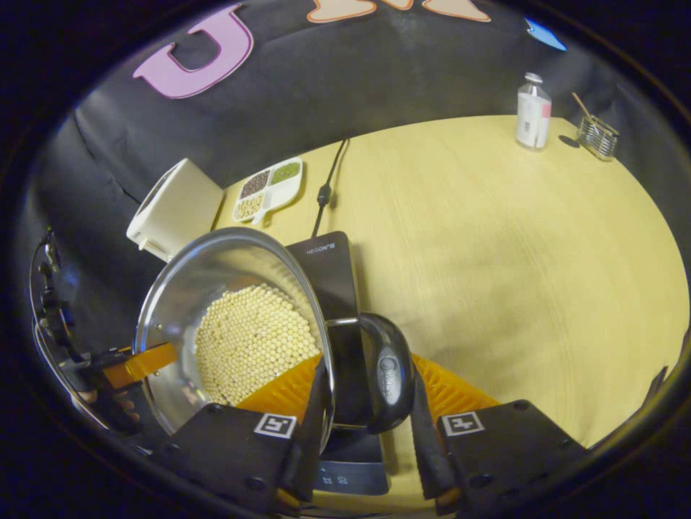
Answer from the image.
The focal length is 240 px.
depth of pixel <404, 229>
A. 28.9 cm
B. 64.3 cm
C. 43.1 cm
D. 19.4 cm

A. 28.9 cm

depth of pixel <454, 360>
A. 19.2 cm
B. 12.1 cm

A. 19.2 cm

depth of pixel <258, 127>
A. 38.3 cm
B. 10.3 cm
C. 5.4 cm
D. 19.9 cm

A. 38.3 cm

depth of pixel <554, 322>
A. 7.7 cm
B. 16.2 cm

B. 16.2 cm

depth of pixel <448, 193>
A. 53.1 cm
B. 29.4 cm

B. 29.4 cm

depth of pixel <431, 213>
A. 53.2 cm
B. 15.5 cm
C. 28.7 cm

C. 28.7 cm

